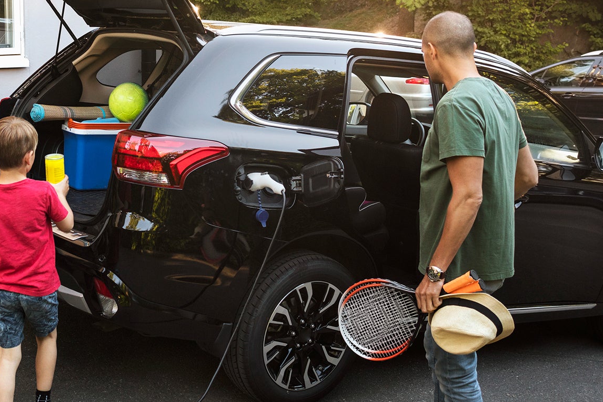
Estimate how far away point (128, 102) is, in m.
5.090
